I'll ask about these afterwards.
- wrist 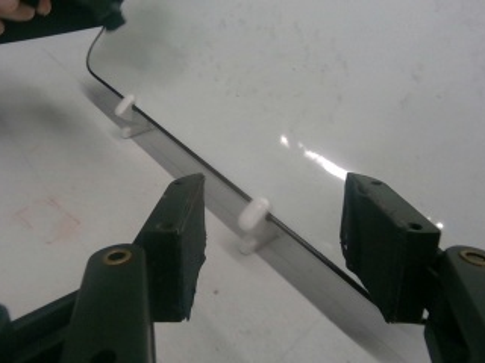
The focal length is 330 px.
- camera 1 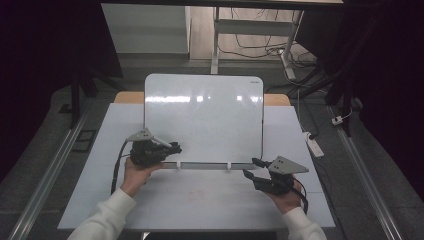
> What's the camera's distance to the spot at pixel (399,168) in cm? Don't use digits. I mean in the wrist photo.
Seventeen centimetres.
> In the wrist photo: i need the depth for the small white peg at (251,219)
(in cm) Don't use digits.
Nineteen centimetres.
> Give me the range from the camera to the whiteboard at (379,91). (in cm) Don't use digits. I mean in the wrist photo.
Nineteen centimetres.
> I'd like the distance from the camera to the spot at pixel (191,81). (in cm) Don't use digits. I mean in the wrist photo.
Twenty-seven centimetres.
